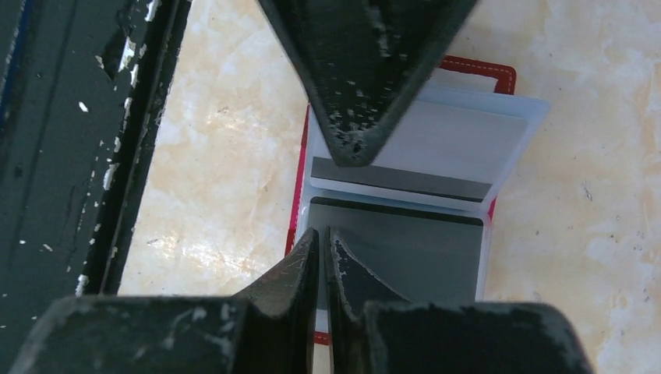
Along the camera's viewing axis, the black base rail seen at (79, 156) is 18 centimetres out.
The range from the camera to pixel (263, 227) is 18 centimetres.
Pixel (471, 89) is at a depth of 17 centimetres.
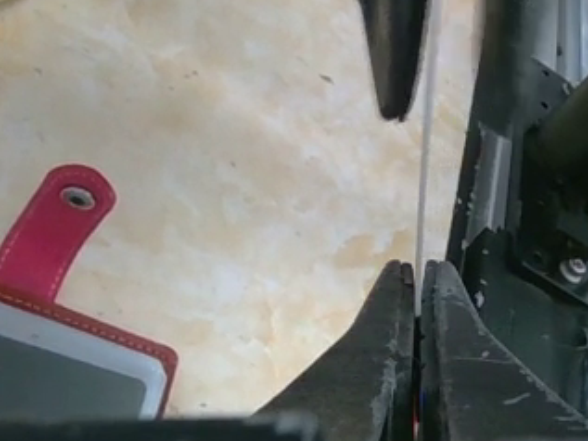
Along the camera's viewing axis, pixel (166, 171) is 32 centimetres out.
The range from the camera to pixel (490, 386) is 9 centimetres.
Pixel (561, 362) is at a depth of 36 centimetres.
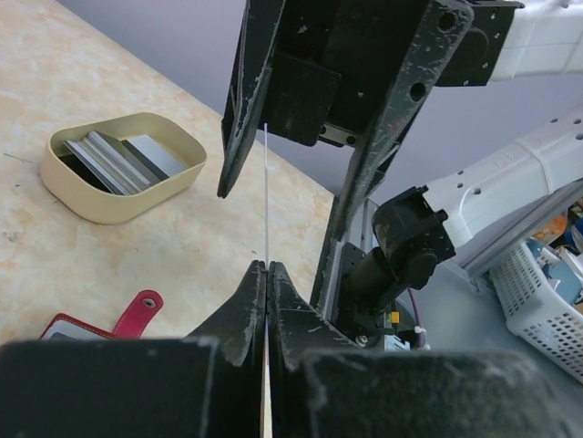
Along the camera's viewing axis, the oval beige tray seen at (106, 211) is 35 centimetres out.
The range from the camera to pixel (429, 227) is 42 centimetres.
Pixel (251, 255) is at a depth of 46 centimetres.
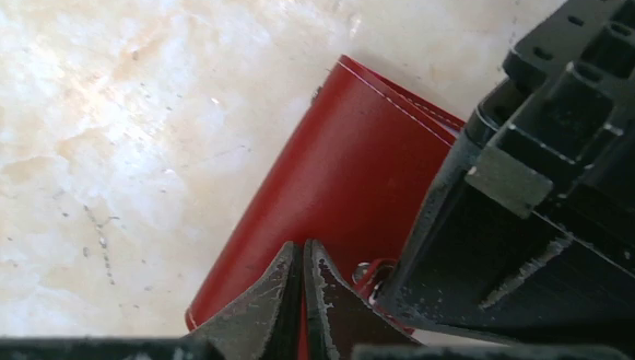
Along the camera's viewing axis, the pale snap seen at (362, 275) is 15 centimetres out.
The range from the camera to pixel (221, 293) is 16 centimetres.
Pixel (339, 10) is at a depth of 16 centimetres.
